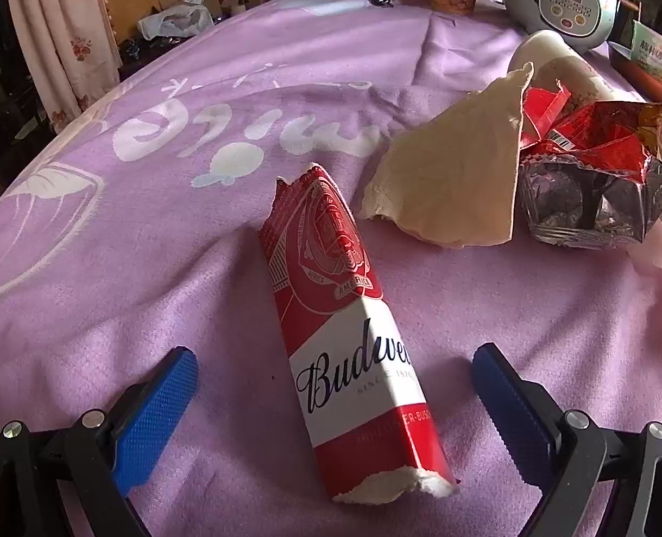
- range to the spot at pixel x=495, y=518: 73 millimetres
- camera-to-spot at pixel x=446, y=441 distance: 94 millimetres
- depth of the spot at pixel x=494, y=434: 93 millimetres
